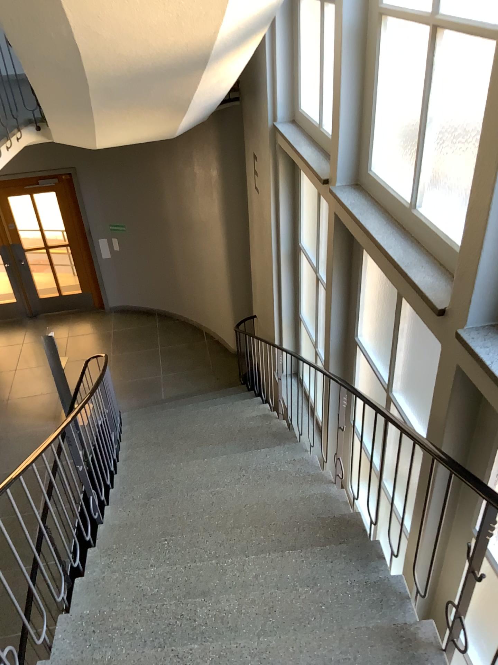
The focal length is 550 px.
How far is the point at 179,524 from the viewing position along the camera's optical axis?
3.42 m

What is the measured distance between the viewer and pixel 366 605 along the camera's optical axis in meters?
2.49

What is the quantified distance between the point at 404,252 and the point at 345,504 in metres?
1.70

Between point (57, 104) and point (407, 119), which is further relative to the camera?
point (57, 104)

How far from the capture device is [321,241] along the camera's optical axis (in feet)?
13.1

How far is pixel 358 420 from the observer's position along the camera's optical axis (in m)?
3.30

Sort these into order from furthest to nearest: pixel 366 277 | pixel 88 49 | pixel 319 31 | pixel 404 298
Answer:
pixel 319 31 > pixel 366 277 > pixel 88 49 > pixel 404 298

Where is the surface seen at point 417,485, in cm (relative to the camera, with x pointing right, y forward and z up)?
(70, 227, -66)

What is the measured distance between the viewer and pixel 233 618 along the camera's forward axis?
247 cm

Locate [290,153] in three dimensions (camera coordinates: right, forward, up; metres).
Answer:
(0.34, 4.48, 1.39)

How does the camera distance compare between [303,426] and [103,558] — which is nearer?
[103,558]

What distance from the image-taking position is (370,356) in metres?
3.90

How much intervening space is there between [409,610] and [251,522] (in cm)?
118

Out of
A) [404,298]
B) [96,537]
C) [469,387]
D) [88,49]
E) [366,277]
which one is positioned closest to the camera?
[469,387]

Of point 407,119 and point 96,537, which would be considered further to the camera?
point 96,537

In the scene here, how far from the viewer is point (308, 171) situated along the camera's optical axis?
13.5ft

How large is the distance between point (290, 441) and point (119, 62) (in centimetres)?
326

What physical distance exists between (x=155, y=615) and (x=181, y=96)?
11.0ft

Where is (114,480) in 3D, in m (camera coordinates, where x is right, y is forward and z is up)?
(-1.04, 4.30, -1.21)

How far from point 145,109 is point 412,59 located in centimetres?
204

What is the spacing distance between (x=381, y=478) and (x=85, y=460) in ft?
5.97

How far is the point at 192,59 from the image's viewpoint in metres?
3.35

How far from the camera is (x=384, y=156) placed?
3.35 m
